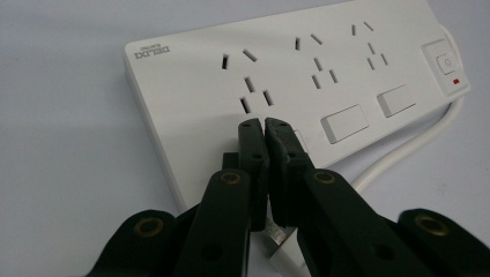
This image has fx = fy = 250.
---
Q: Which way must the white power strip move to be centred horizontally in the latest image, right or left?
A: left
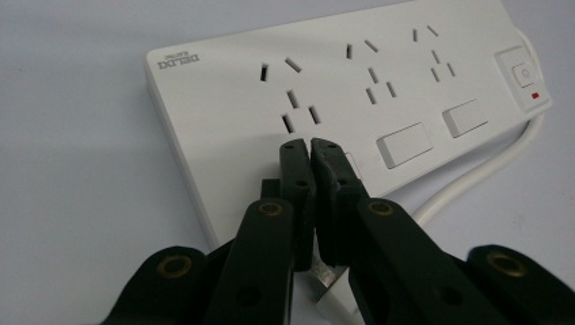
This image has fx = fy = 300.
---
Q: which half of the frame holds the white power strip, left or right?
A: right
